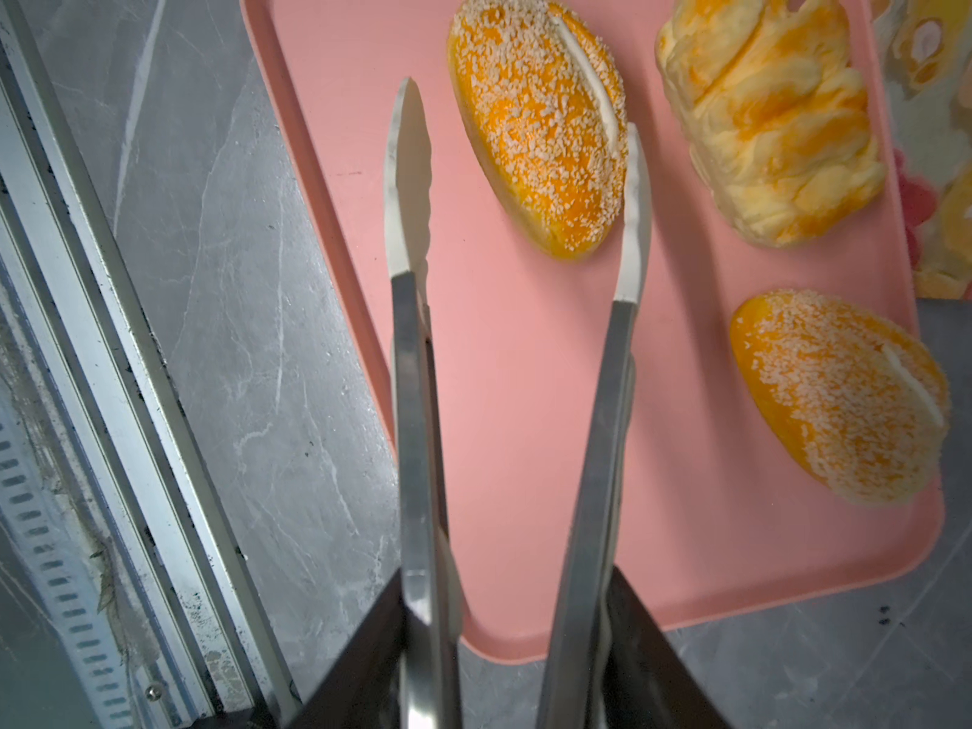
1. To help someone find the sesame roll, should I tell them to look right of the lattice pastry in the image?
no
2. On a slide of this picture viewed from its printed side, which way from the sesame roll is the lattice pastry, left or right?
right
